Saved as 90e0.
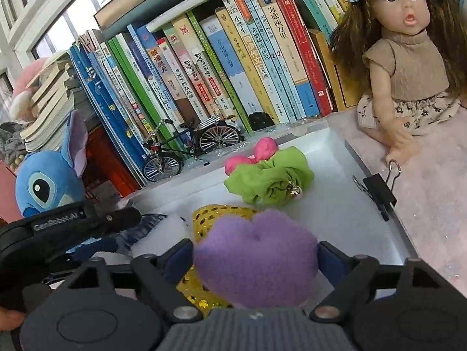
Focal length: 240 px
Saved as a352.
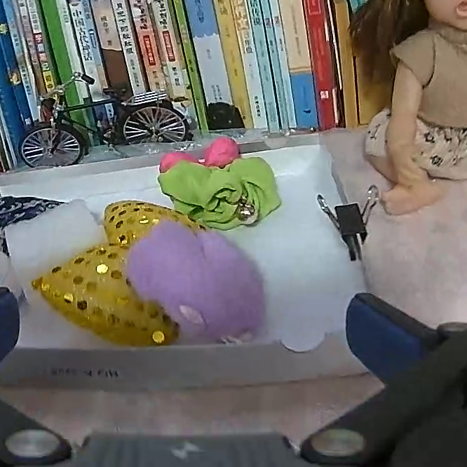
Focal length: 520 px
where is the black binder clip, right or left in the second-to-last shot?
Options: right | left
right
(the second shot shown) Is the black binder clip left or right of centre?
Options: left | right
right
